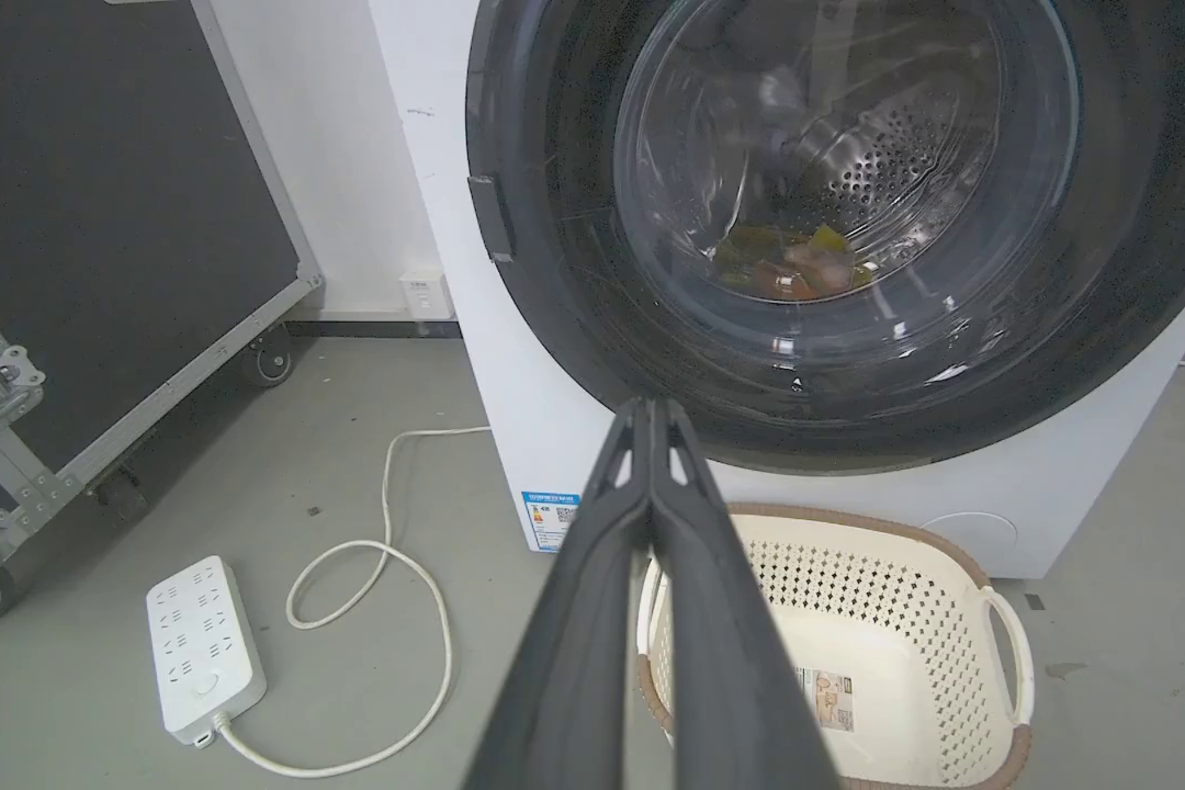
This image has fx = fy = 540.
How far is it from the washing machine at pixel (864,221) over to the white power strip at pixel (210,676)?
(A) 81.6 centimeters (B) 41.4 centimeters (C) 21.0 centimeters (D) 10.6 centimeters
A
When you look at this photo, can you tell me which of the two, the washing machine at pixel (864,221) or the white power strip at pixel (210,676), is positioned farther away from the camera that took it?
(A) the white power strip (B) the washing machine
A
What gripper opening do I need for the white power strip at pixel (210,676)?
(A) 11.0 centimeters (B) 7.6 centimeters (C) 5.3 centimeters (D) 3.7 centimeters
A
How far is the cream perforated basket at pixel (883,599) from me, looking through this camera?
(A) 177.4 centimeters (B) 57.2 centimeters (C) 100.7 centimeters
B
